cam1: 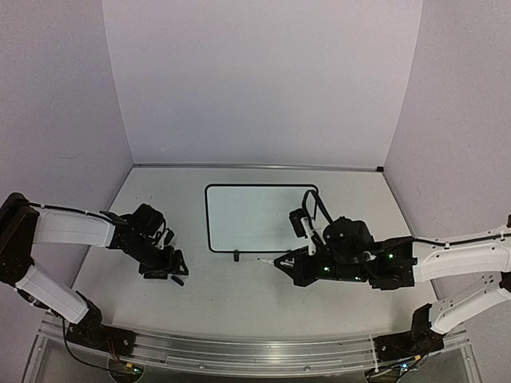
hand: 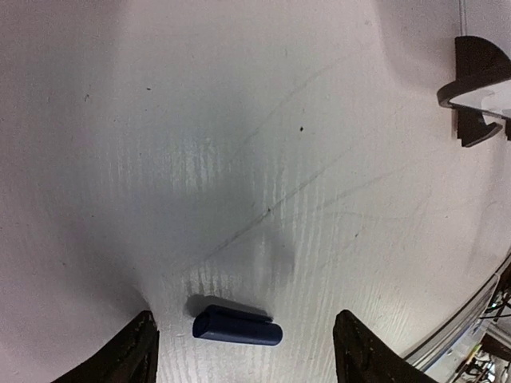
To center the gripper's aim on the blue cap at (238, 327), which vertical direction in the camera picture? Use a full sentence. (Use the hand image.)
For pointing at the blue cap at (238, 327), the required shift in the wrist image is down.

